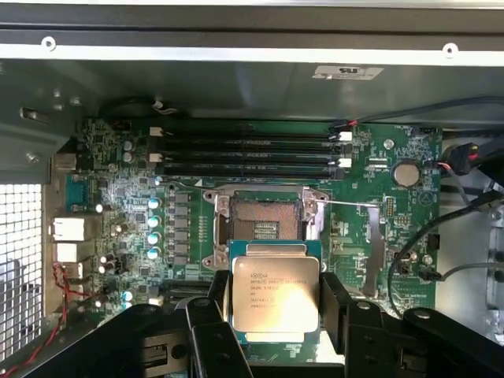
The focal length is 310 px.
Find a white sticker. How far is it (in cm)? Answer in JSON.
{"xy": [329, 72], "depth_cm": 14.9}
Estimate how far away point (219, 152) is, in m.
0.260
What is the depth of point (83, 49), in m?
0.109
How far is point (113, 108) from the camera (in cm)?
22.4
